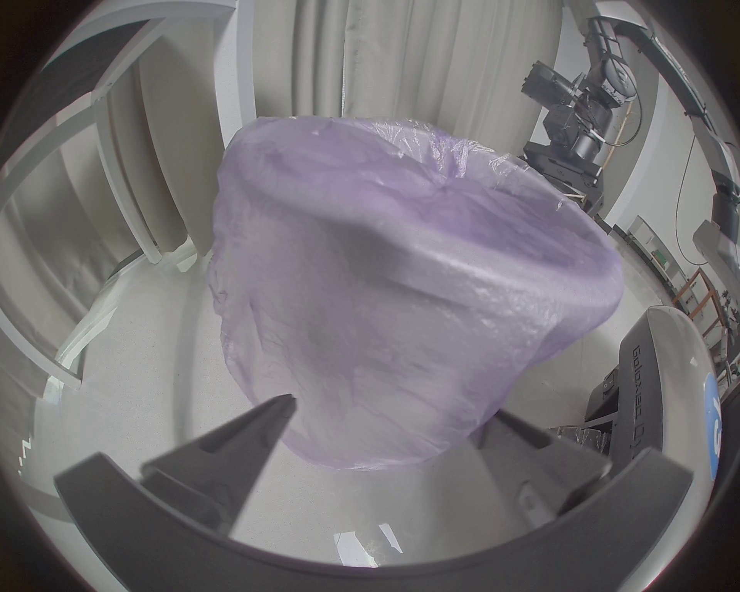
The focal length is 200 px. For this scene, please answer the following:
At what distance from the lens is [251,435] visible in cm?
6.0

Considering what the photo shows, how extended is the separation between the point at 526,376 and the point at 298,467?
37.1 centimetres

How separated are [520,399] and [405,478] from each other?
0.704 feet

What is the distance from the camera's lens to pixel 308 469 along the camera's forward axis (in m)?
0.17

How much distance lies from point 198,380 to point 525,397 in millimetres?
488

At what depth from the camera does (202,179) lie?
257mm

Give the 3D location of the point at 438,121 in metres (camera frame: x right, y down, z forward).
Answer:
(0.243, -0.614, 0.539)

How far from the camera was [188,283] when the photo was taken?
0.990 feet

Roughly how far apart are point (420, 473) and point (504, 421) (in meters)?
0.20

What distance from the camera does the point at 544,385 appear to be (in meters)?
0.26

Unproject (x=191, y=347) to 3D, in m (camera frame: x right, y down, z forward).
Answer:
(-0.263, 0.077, 0.229)

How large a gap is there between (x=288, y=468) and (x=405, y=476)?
0.13 m

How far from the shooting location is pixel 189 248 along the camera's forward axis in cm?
35.5

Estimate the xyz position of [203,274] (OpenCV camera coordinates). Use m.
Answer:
(-0.323, -0.041, 0.319)

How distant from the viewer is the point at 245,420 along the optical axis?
0.06 meters

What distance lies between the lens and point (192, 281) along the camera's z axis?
306mm

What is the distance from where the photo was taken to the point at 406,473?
0.18m
